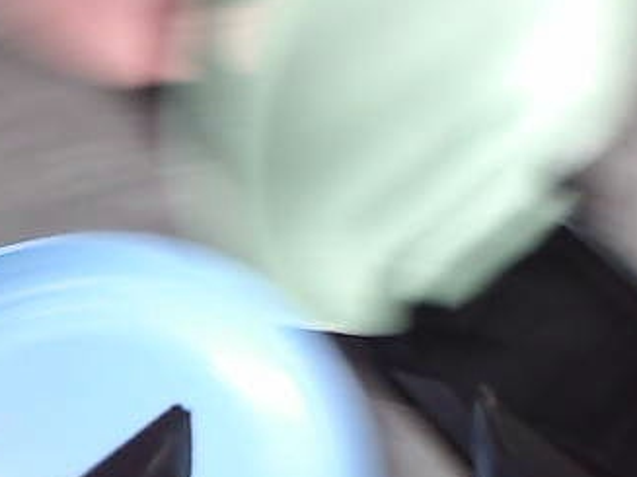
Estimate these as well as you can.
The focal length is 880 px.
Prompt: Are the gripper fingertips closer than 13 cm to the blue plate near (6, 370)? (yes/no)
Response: no

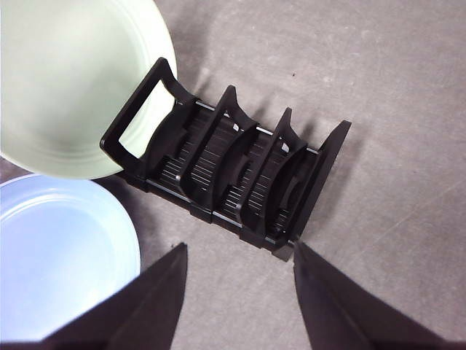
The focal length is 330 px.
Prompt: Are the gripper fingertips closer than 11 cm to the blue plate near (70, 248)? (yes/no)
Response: no

